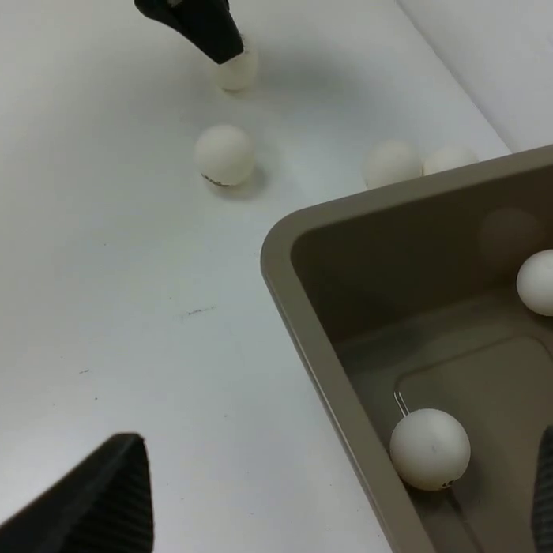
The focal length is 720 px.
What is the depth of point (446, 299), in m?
0.443
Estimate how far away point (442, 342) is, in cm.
43.2
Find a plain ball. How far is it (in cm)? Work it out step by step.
Pixel: (430, 447)
Edges: (400, 420), (457, 477)
Size in the image = √((457 - 400)² + (477 - 420)²) = 81 px
Real size ≈ 3.8 cm
Distance = focal length × real size / size in the image = 720 × 3.8 / 81 = 33.8 cm
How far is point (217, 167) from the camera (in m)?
0.467
